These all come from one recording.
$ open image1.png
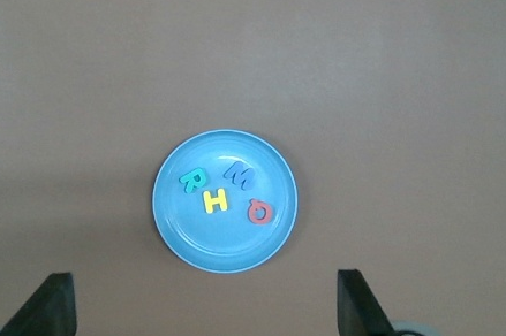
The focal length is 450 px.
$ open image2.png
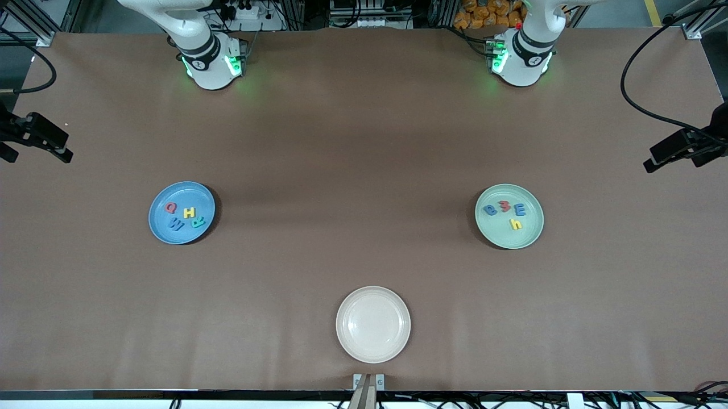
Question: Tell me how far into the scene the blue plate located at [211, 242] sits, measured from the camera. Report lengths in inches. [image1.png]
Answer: 24.8 inches

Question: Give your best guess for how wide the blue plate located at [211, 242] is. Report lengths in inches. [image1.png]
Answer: 7.9 inches

